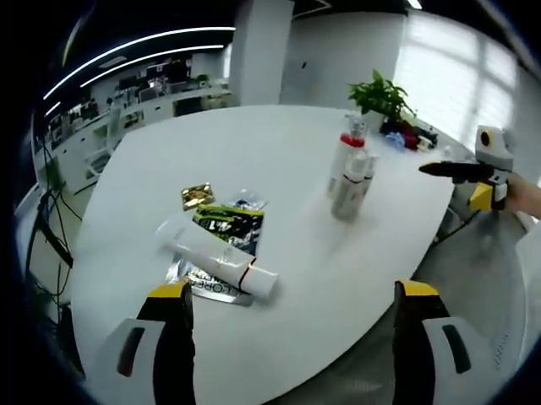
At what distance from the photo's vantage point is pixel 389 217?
0.34m

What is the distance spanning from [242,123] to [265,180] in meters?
0.45

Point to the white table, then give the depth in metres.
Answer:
[280,160], 0.449 metres

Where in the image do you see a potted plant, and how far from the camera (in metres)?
(385, 94), 0.778 metres

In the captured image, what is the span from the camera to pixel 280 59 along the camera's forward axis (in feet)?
6.92

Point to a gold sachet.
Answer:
[196, 196]

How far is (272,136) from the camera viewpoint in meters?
0.59

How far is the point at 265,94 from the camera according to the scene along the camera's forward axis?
248.0cm

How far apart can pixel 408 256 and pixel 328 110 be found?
1313mm

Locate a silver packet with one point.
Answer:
[207, 282]

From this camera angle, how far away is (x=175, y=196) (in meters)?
0.31

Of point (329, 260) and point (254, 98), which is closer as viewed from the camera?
point (329, 260)

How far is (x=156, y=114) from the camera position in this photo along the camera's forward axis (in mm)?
1469

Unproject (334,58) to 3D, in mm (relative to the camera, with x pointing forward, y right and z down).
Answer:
(2008, 719, -2352)

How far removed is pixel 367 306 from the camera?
0.19 m

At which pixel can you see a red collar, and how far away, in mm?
[352,142], 271 mm

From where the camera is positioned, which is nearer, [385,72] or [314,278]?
[314,278]

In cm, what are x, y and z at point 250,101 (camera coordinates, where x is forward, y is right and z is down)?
(241.5, -59.5, -167.8)

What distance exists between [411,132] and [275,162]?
0.92 m

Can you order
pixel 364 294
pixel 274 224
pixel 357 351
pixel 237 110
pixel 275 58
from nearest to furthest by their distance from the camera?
pixel 357 351 → pixel 364 294 → pixel 274 224 → pixel 237 110 → pixel 275 58

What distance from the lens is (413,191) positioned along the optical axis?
44.3 cm

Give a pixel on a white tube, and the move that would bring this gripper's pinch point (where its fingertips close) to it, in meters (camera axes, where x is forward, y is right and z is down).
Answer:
(218,257), offset (0.069, -0.079, 0.008)

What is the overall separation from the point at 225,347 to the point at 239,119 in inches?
32.76
